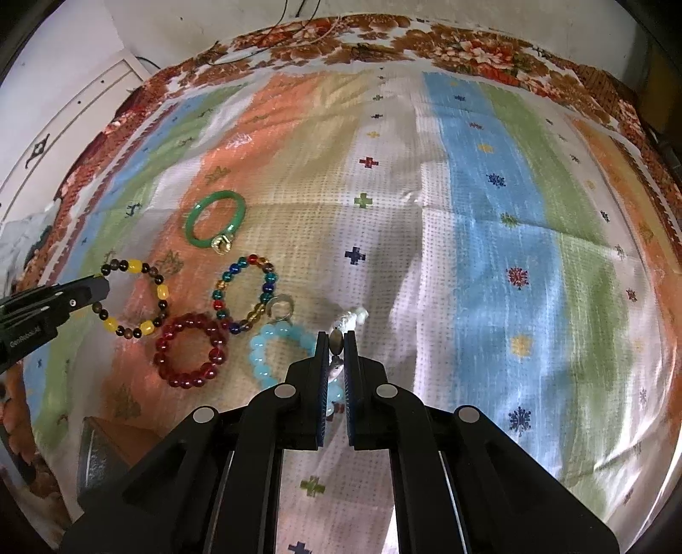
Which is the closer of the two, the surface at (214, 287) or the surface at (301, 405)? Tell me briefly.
the surface at (301, 405)
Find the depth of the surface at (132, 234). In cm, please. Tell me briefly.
27 centimetres, roughly.
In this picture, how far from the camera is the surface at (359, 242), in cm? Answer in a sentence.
Its depth is about 22 centimetres.
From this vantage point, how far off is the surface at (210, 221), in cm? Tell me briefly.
26 centimetres.
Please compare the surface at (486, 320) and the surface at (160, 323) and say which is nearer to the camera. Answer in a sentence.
It's the surface at (486, 320).
